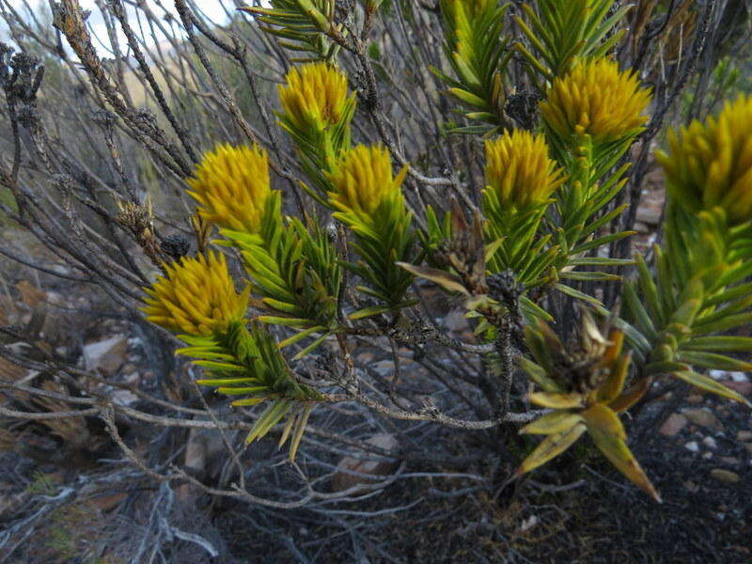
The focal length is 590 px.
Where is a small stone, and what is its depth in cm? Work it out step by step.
Pixel: (366, 465)
Edges: (332, 488), (398, 443)
Span in pixels = sqrt((398 - 332)^2 + (488 - 443)^2) = 80 px
Real span: about 8.3 cm
Distance from the camera = focal length * real span / span in pixels = 590 * 8.3 / 80 = 61.2 cm
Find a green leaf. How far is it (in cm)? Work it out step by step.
Pixel: (622, 459)
Edges: (591, 426), (661, 502)
Span in pixels = sqrt((661 - 591)^2 + (502 - 426)^2) = 103 px
Real span: about 2.5 cm
Distance from the camera = focal length * real span / span in pixels = 590 * 2.5 / 103 = 14.3 cm
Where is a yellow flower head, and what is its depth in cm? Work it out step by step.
Pixel: (596, 102)
Edges: (540, 106), (650, 98)
Span in pixels = sqrt((650 - 540)^2 + (106 - 98)^2) = 110 px
Real span: about 3.5 cm
Distance from the camera = focal length * real span / span in pixels = 590 * 3.5 / 110 = 18.8 cm
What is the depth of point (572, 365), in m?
0.15
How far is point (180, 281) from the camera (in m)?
0.17
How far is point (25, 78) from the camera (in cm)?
26.6
